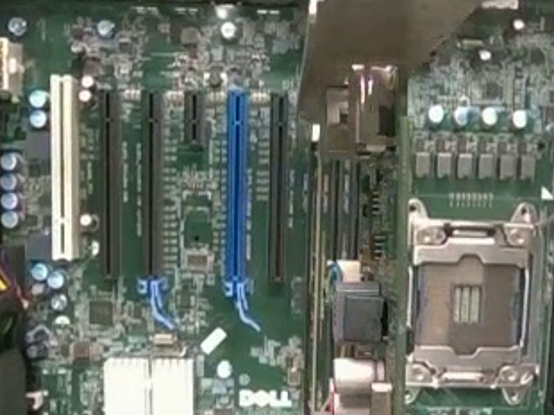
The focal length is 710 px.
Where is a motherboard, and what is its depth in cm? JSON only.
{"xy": [154, 176], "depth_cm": 33.9}
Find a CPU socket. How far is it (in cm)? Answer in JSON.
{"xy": [476, 269], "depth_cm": 35.1}
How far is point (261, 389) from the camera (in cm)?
35.7
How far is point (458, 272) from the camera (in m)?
0.351
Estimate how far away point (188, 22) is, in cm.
33.7
